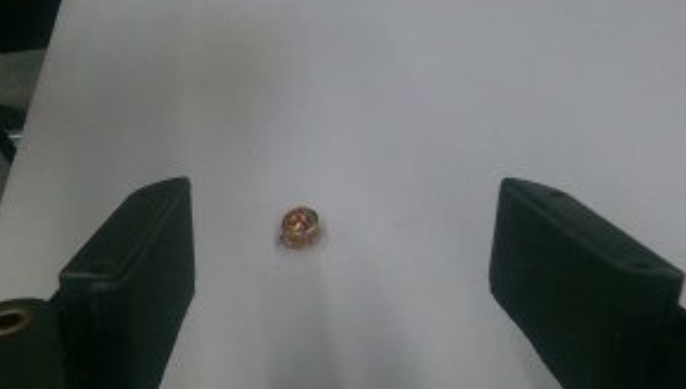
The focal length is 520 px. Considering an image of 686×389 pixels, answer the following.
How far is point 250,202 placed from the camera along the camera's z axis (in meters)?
0.171

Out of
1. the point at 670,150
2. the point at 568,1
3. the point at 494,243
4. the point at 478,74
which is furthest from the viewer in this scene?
the point at 568,1

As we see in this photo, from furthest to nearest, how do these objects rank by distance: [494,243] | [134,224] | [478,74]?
[478,74]
[494,243]
[134,224]

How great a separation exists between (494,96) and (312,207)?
0.084 metres

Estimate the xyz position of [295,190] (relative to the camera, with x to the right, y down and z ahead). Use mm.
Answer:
(-16, -1, 173)

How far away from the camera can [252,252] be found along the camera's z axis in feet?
0.521

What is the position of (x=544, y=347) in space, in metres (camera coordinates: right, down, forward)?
(0.033, 0.025, 0.090)

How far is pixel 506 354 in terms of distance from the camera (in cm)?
13.9

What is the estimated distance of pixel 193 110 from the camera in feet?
0.656

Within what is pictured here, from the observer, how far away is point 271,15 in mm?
238

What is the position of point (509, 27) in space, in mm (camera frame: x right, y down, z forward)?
(70, -71, 224)

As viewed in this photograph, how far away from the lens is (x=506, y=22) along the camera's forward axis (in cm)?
22.7

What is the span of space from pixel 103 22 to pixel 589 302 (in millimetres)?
246

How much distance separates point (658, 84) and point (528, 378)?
0.129m

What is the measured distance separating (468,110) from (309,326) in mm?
101

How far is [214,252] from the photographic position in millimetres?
159

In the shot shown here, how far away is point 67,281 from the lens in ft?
0.211

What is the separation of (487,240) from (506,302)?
61mm

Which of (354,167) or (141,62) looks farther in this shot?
(141,62)

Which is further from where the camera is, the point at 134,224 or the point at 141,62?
the point at 141,62

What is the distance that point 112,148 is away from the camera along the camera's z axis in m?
0.189

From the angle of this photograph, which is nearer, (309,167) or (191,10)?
(309,167)

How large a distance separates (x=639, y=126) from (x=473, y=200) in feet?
0.222
